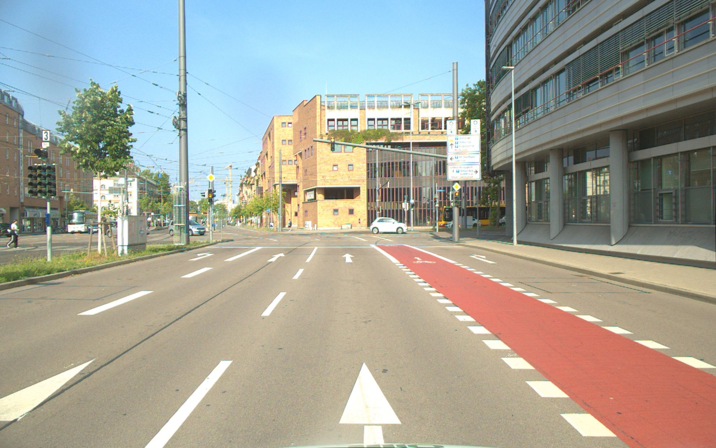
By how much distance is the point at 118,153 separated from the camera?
68.0ft

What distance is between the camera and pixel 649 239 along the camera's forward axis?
19827mm

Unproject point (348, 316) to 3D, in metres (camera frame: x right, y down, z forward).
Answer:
(-0.24, 1.46, 9.58)

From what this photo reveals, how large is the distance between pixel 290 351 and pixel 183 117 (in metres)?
25.9

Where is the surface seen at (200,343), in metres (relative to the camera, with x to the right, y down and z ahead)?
(-2.01, 1.44, 7.40)

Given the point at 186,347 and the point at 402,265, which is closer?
the point at 186,347

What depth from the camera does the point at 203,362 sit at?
20.9 ft

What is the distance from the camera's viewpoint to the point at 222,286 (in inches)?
529

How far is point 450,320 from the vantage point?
9.34 metres

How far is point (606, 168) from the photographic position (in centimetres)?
2444

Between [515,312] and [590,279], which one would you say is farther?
[590,279]

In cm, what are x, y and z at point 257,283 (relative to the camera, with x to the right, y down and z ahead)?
(-253, 142, 1430)

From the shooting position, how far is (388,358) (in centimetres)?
668

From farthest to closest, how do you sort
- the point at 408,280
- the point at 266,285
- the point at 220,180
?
the point at 220,180, the point at 408,280, the point at 266,285

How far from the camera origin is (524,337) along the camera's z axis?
7981 mm

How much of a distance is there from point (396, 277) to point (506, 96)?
807 inches

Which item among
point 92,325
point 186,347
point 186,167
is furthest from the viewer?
point 186,167

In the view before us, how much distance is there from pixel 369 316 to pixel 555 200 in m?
20.1

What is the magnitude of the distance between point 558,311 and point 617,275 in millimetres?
6308

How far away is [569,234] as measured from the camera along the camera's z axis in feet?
86.2

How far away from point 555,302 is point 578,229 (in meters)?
15.5

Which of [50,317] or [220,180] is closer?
[50,317]

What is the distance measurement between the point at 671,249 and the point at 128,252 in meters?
18.7
